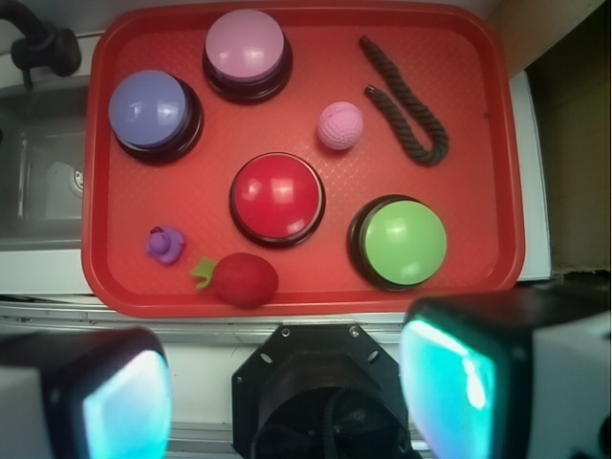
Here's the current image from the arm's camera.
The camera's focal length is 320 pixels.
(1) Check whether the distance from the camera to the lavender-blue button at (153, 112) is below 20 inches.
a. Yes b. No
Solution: a
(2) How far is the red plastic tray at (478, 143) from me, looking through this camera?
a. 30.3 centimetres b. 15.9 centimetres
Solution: a
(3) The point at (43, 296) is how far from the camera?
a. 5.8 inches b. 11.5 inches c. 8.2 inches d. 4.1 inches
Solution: b
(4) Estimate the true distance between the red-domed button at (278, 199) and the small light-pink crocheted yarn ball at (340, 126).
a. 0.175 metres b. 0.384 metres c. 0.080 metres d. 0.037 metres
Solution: c
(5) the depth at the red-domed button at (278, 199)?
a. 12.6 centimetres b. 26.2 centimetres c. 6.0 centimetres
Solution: b
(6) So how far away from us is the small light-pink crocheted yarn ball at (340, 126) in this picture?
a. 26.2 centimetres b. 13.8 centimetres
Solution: a
